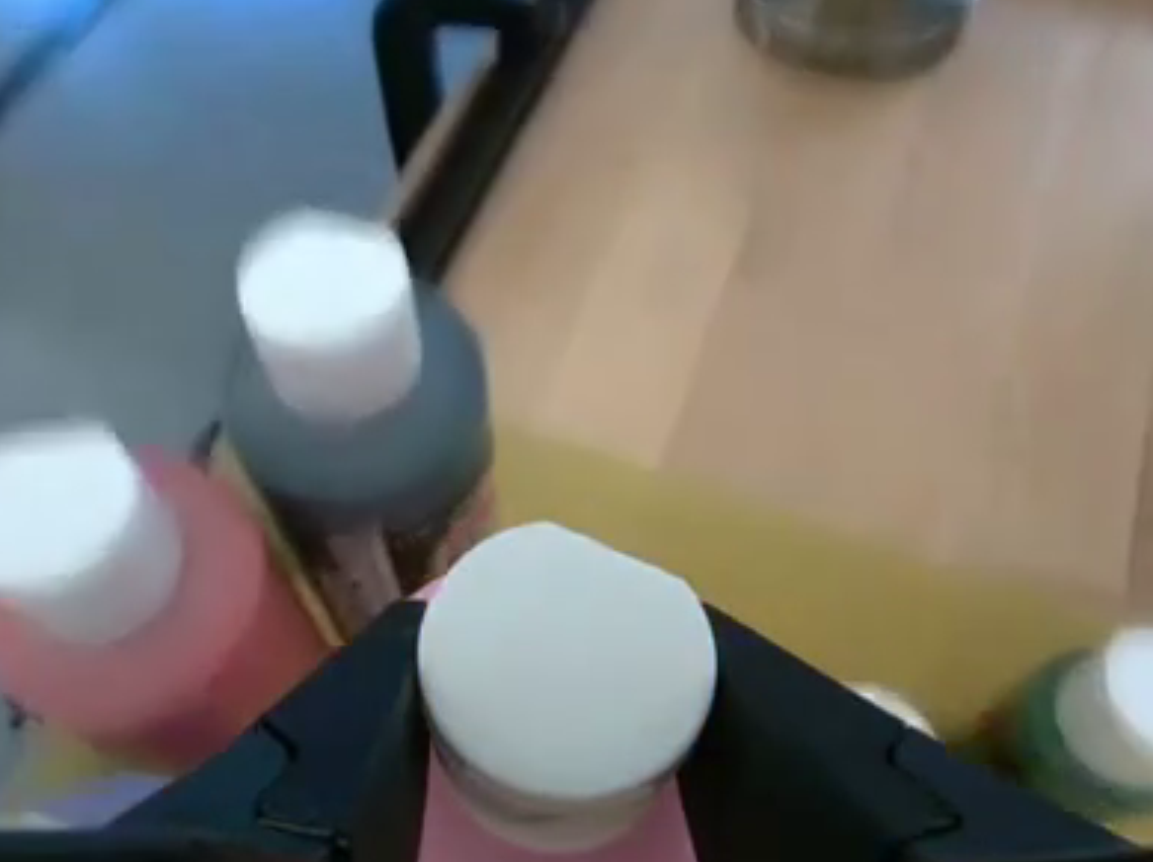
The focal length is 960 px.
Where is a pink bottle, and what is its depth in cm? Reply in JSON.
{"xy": [140, 620], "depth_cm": 14.7}
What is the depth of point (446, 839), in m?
0.105
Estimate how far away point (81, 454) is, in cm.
13.7
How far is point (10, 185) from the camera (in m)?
1.641
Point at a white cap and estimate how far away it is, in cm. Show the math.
Position in the image: (324, 285)
Edges: (313, 211), (343, 422)
Apparent size = √((343 - 313)² + (422 - 211)²) = 213 px
Actual size ≈ 3.4 cm
Distance from the camera = focal length × actual size / apparent size = 960 × 3.4 / 213 = 15.3 cm
